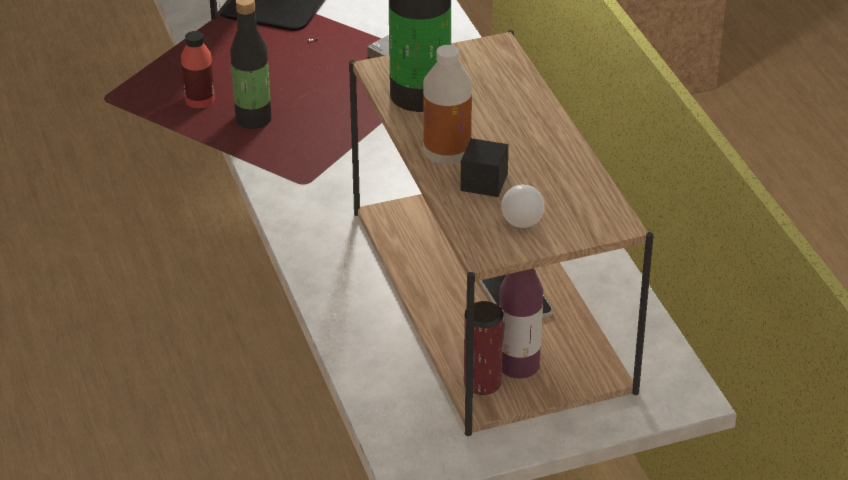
- the surface at (493, 320) depth estimate: 2.64 m
- the surface at (654, 87) compared to the bottle seen at (447, 108), nearer: the bottle seen at (447, 108)
- the surface at (503, 302) camera range: 2.68 m
- the cube seen at (484, 167) z-depth: 2.60 m
- greater camera distance (the surface at (701, 164), the ball seen at (522, 206)): the surface at (701, 164)
- the surface at (518, 296) distance to camera: 2.66 m
